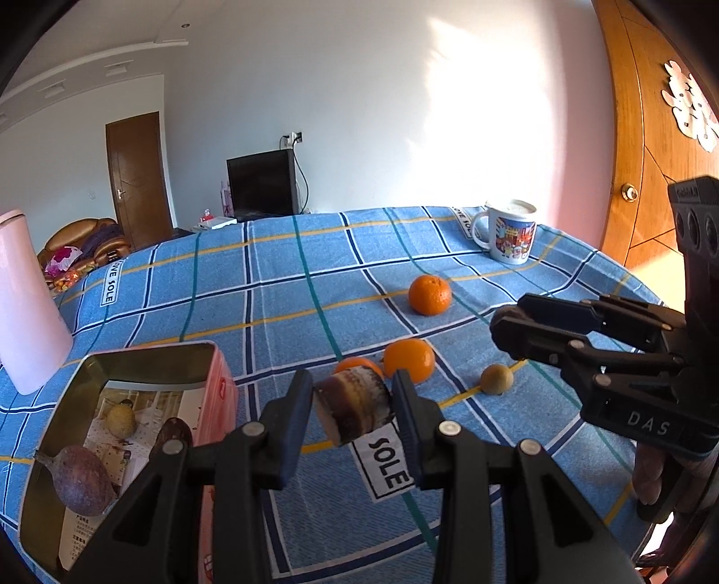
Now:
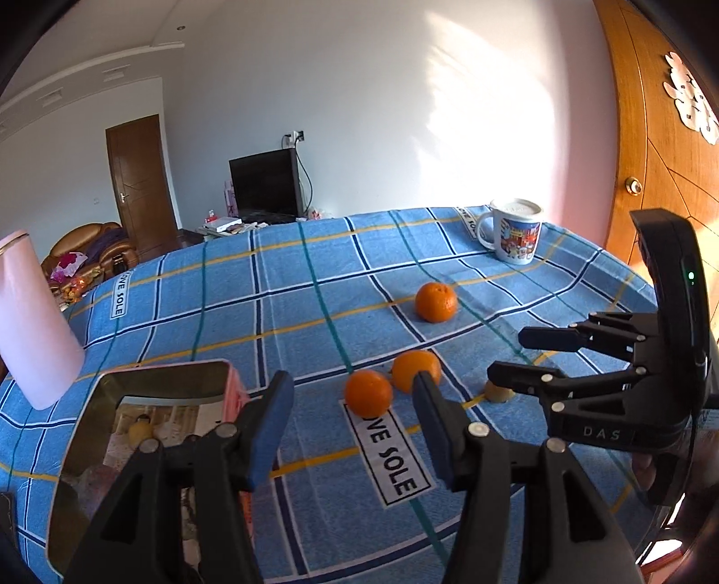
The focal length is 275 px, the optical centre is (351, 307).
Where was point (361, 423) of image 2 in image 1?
hidden
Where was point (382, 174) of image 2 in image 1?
[379, 177]
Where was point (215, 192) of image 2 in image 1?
[211, 192]
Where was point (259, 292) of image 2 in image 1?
[250, 283]
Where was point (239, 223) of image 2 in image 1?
[234, 222]
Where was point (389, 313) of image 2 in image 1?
[382, 305]
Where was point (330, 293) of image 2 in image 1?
[322, 285]
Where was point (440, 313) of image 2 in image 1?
[434, 306]
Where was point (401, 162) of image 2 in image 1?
[398, 165]
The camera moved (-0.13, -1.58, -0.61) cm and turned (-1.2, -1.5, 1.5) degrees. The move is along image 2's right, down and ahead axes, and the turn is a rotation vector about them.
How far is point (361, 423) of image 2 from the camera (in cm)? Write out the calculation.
Match in image 1: hidden, so can't triangulate
Depth by eye ≈ 19.2 cm
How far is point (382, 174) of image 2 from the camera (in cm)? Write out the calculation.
Match in image 1: (379, 177)
Lens distortion: too large to triangulate
Depth by eye ≈ 128.3 cm
